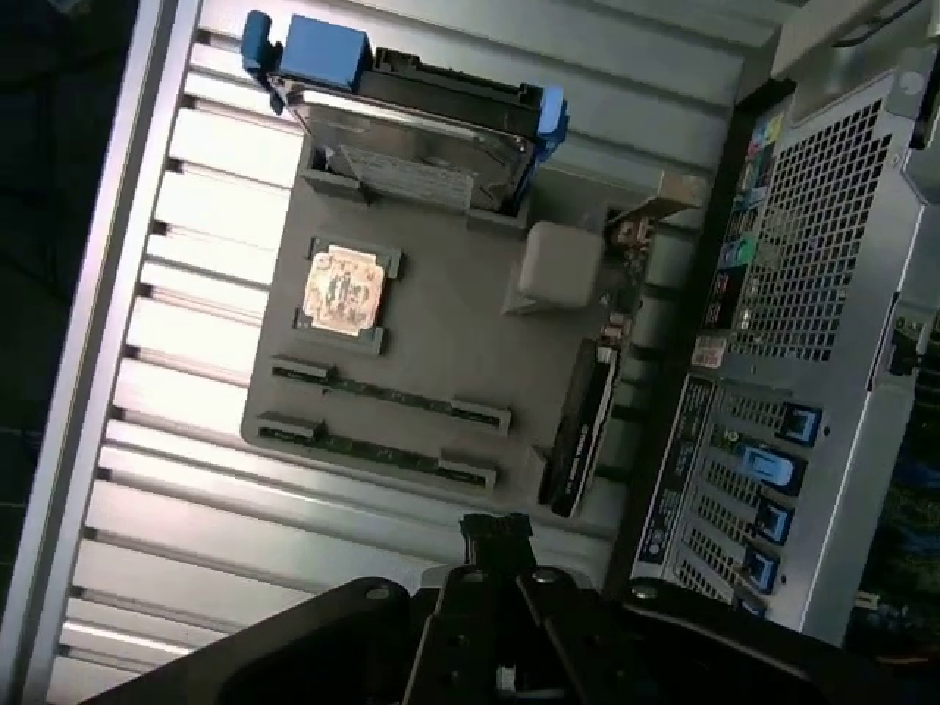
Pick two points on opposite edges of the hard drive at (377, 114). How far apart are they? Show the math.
Actual size ≈ 11.3 cm
Edges: (255, 79), (542, 162)
Size in pixels = √((542 - 255)² + (162 - 79)²) = 299 px
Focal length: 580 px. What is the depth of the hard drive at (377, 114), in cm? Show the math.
Depth = focal length · actual size / size in pixels = 580 · 11.3 / 299 = 21.9 cm
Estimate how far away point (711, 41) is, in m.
0.359
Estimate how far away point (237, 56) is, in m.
0.350
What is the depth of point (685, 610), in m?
0.095
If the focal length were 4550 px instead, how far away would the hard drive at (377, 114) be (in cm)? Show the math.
Depth = focal length · actual size / size in pixels = 4550 · 11.3 / 299 = 172.0 cm
